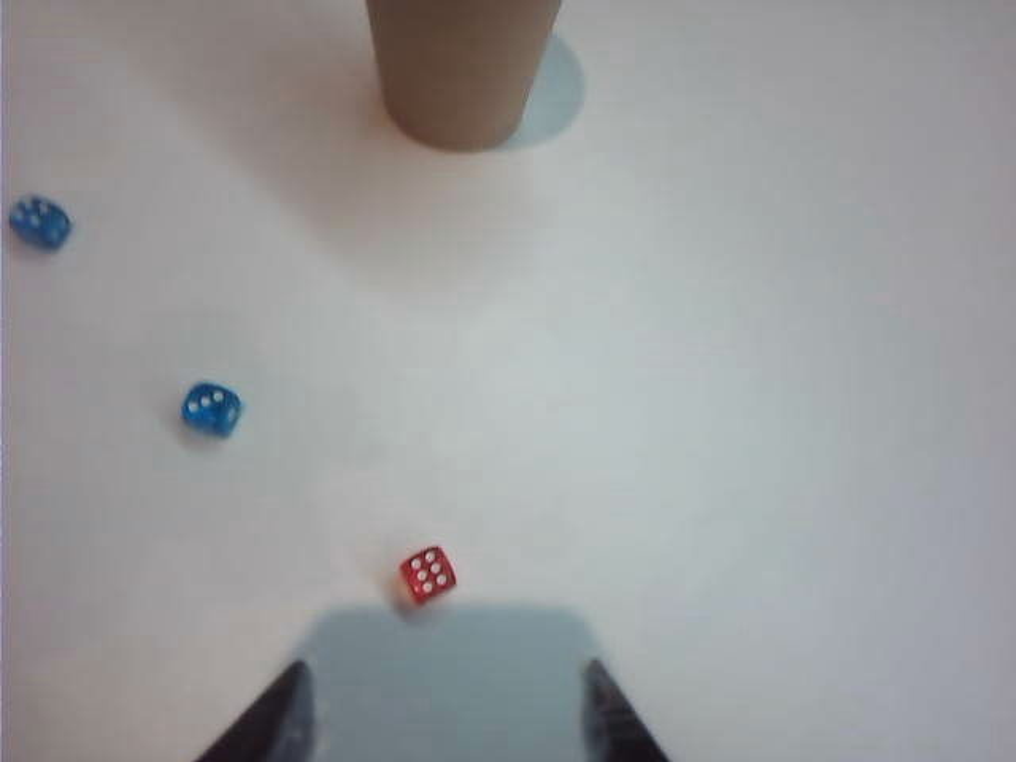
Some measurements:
(1) What width must the gripper clear to close on the red die? Reply in plain English.
Solution: From the image, the width of the red die is estimated at 1.2 cm.
(2) camera to the red die distance pls
Reply in plain English.
Solution: The range from the camera to the red die is 18.5 cm.
